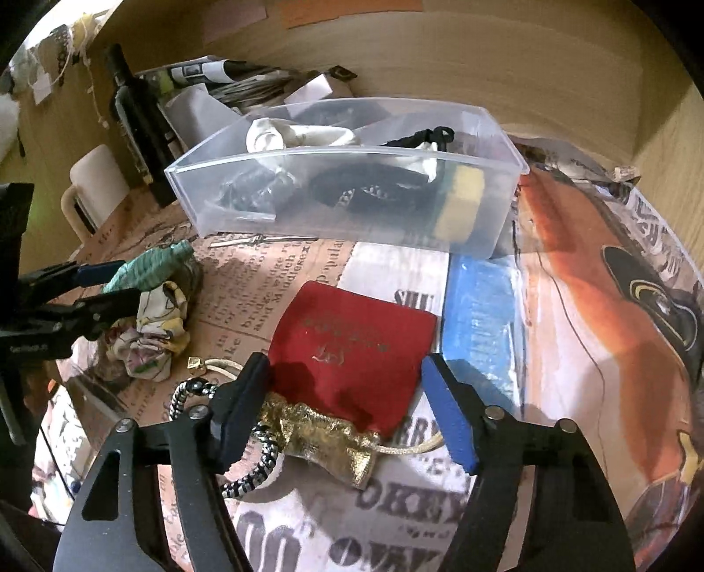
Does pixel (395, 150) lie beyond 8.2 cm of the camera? yep
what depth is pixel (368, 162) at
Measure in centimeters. Looks like 13.8 cm.
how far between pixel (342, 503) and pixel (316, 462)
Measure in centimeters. It comes to 2.1 cm.
